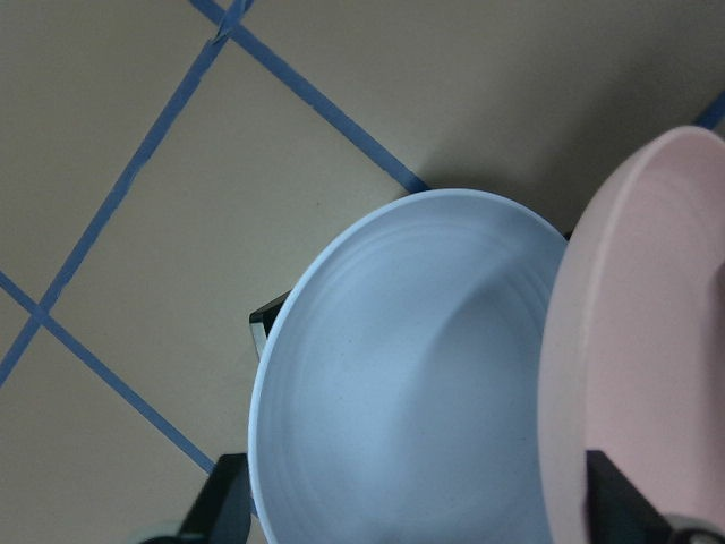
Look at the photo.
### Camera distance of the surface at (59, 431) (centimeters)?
38.2 cm.

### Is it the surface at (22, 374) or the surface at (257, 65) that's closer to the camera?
The surface at (257, 65).

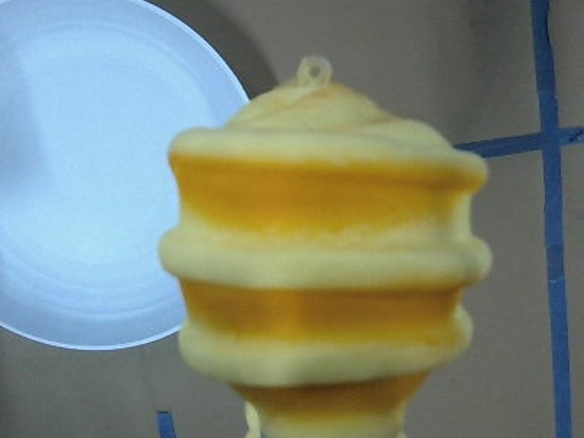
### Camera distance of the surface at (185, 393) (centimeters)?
42.2 cm.

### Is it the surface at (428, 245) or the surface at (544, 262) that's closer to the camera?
The surface at (428, 245).

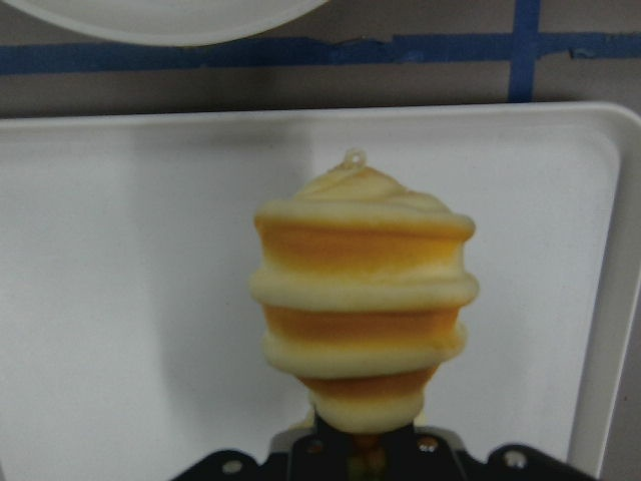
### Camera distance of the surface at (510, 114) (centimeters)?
18.0 cm.

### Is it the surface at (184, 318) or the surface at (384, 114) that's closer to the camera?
The surface at (384, 114).

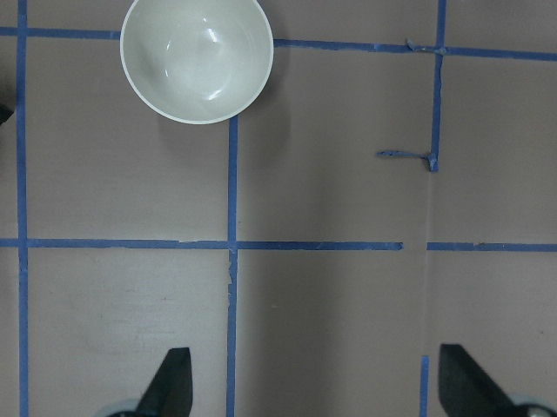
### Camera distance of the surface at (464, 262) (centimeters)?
50.0 cm.

